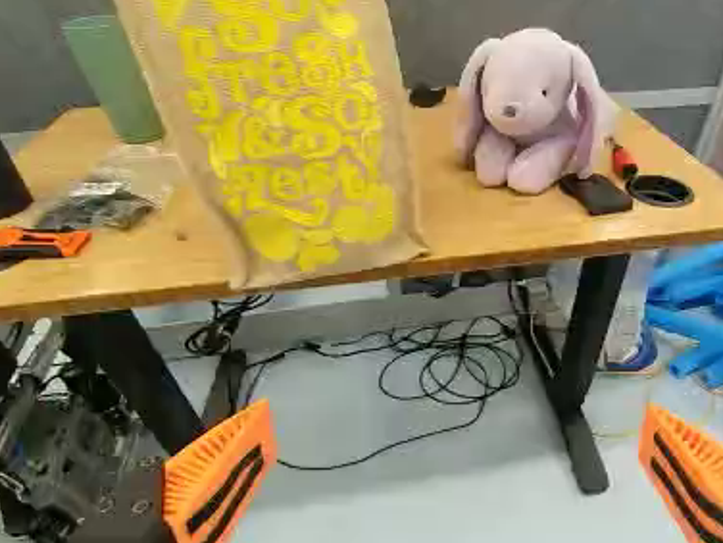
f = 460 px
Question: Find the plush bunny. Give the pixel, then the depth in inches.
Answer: column 531, row 112, 21.8 inches

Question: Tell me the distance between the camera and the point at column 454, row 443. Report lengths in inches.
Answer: About 42.8 inches

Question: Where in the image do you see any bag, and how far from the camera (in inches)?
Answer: column 285, row 72, 16.7 inches

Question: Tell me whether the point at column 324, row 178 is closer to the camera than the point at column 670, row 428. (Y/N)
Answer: N

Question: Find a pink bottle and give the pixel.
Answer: Not found

